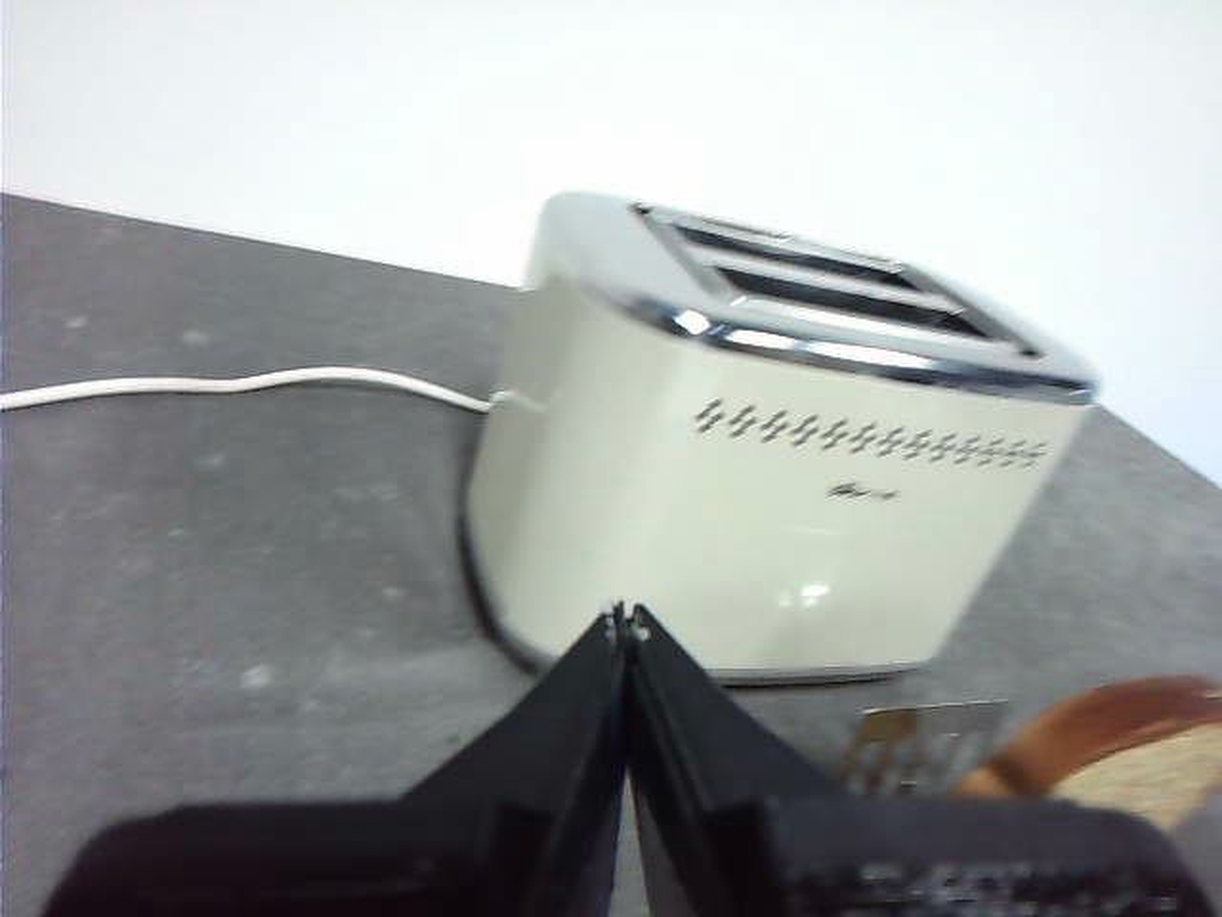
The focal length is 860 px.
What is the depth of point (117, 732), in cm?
30.3
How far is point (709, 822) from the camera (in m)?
0.072
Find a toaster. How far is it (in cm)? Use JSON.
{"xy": [783, 440], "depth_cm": 32.1}
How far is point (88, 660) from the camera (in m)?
0.326
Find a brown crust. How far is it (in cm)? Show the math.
Location: (1104, 721)
Edges: (1070, 698), (1095, 761)
Span in pixels = √((1095 - 1070)² + (761 - 698)²) = 68 px
Physical span ≈ 1.8 cm
Distance = focal length · physical span / span in pixels = 860 · 1.8 / 68 = 22.8 cm
